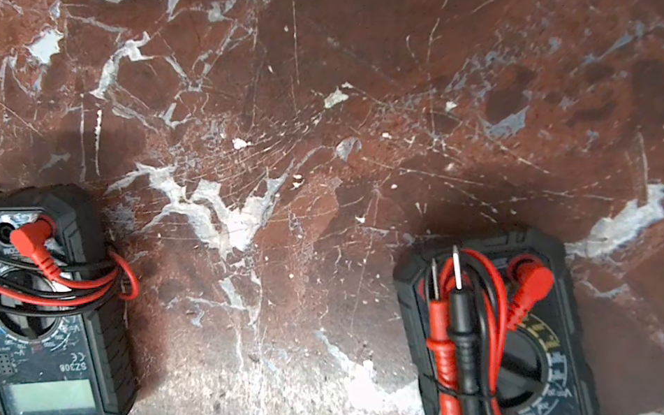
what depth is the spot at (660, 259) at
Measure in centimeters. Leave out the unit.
21.0
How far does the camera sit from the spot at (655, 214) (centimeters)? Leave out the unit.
20.9
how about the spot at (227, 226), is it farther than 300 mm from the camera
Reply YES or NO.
NO
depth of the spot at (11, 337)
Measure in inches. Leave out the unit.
8.3
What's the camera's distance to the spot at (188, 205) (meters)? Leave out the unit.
0.236
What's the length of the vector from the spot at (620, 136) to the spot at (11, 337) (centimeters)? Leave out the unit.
28.5
